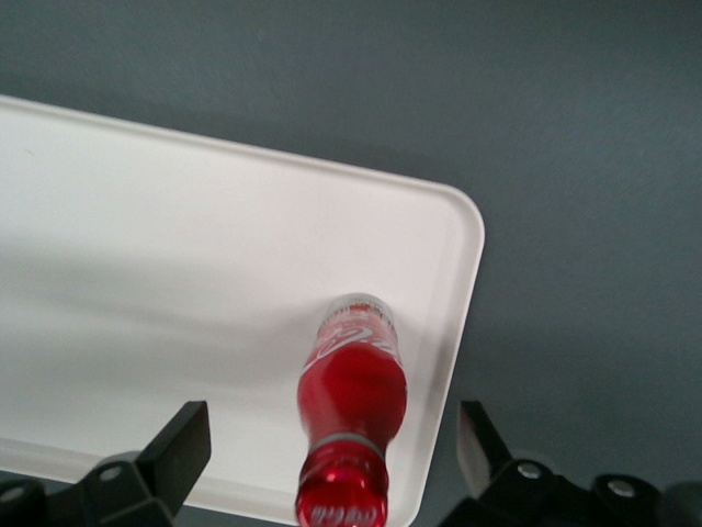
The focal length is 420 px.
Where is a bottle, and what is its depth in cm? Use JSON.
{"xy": [352, 389], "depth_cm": 17.7}
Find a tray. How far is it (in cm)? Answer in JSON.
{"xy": [173, 264], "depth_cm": 30.6}
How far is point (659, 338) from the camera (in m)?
0.314
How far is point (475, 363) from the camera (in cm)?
31.8
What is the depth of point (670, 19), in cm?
28.5
